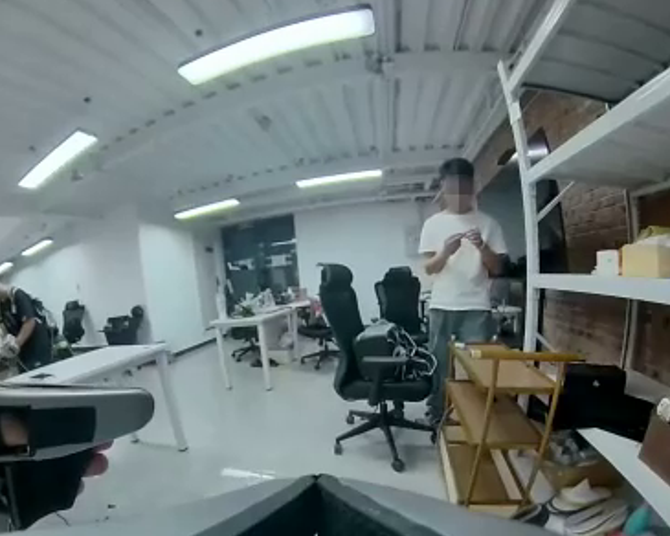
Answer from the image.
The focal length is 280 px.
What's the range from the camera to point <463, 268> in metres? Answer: ~1.50 metres
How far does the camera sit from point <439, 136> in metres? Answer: ~3.65 metres
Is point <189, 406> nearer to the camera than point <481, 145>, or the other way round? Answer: point <189, 406>
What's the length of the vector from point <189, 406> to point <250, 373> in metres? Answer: ~1.00 metres
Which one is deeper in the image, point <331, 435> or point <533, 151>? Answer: point <331, 435>
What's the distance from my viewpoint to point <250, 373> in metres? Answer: ~3.09 metres
